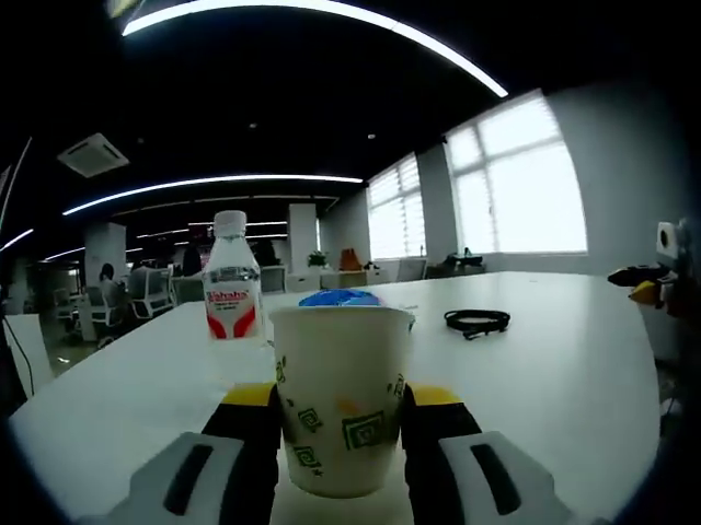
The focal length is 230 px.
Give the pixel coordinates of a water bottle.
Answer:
(232, 284)

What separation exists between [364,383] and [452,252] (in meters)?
3.31

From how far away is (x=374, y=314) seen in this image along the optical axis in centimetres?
8.8

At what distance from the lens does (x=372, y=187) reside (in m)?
5.03

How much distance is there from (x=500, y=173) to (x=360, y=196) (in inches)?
152.80

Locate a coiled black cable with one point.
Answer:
(479, 322)

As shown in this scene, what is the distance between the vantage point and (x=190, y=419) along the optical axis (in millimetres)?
141

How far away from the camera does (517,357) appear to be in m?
0.22

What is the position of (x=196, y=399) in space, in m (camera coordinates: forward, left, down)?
(0.174, 0.151, 0.123)

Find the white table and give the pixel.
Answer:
[548, 372]

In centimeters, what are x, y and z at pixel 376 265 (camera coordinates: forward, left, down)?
(444.0, -58.3, -25.2)

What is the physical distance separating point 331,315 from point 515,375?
22.8 centimetres

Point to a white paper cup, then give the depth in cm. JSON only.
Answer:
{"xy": [342, 396], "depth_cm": 8.0}

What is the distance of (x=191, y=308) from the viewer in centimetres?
71.1

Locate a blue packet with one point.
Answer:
[342, 298]

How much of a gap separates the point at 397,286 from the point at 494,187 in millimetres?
2201

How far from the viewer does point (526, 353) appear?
222 mm

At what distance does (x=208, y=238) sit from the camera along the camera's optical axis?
3.20 meters

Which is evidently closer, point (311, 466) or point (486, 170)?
point (311, 466)

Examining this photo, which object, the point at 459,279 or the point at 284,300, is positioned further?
the point at 459,279

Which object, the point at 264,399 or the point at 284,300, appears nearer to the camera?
the point at 264,399

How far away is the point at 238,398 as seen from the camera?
84 millimetres
